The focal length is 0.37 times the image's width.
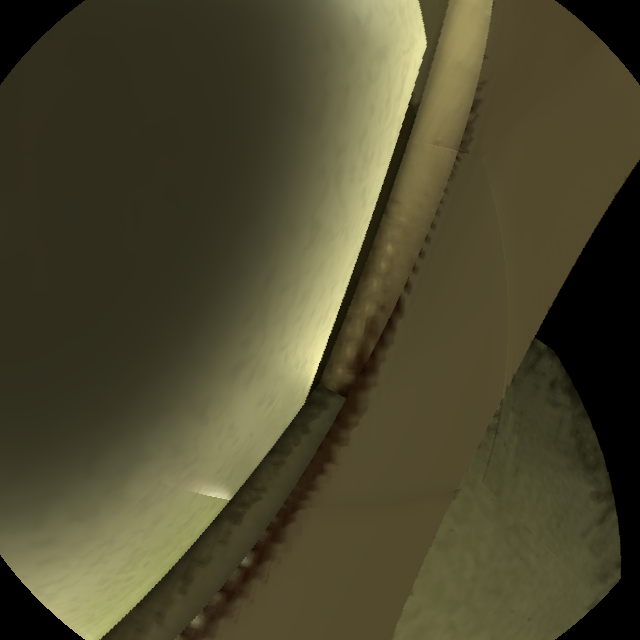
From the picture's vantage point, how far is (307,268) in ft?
0.774

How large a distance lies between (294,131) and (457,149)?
0.415 metres

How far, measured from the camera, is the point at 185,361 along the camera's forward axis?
0.416ft

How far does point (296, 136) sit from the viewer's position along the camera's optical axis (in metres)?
0.116

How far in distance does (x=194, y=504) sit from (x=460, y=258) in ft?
1.221

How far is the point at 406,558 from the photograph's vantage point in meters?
0.011

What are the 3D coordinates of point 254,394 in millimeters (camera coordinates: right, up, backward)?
(-76, -86, -261)

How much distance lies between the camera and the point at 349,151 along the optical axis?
185 mm

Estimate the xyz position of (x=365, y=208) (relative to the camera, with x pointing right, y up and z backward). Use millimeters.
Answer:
(66, 163, -319)

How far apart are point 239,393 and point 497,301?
0.235m

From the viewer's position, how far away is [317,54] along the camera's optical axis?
0.257ft

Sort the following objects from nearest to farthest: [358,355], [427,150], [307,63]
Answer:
1. [307,63]
2. [427,150]
3. [358,355]

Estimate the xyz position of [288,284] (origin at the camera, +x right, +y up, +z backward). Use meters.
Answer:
(-0.028, 0.032, -0.214)

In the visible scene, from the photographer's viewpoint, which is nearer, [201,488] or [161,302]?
[161,302]

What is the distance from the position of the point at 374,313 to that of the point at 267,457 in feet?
1.442

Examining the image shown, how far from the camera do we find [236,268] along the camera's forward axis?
136 mm

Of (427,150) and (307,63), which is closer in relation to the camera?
(307,63)

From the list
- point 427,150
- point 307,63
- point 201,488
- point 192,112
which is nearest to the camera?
point 192,112

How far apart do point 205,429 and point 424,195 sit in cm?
51.4

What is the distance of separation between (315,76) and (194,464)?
1.086 ft

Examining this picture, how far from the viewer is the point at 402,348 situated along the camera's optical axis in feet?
0.275

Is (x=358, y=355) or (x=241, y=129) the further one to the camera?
(x=358, y=355)

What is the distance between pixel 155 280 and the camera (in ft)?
0.280
